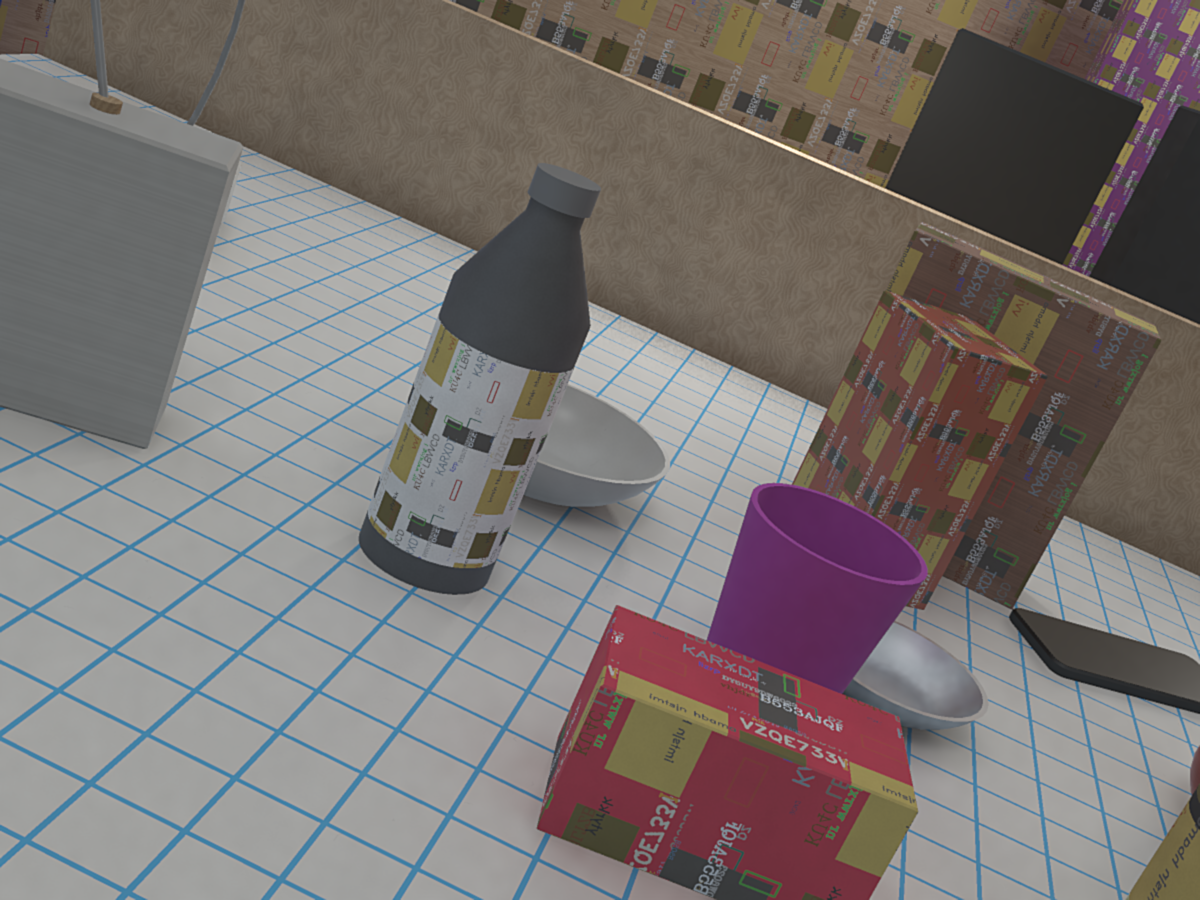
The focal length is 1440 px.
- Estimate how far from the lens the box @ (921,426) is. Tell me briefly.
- About 82.2 cm from the camera.
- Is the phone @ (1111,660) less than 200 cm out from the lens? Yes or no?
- Yes.
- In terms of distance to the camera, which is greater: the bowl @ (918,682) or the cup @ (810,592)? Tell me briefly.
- the bowl
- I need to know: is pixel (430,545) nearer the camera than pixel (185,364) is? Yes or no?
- Yes.
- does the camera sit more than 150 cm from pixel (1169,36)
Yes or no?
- Yes.
